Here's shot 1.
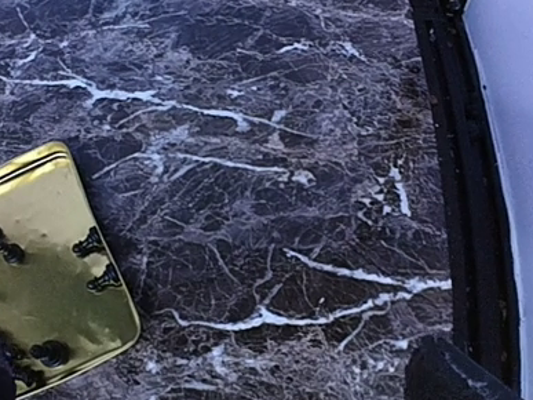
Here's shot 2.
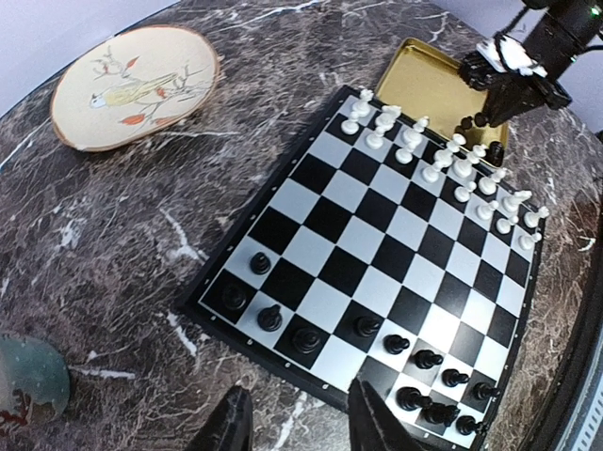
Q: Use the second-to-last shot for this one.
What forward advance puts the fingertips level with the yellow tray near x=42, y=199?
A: Approximately 232mm.
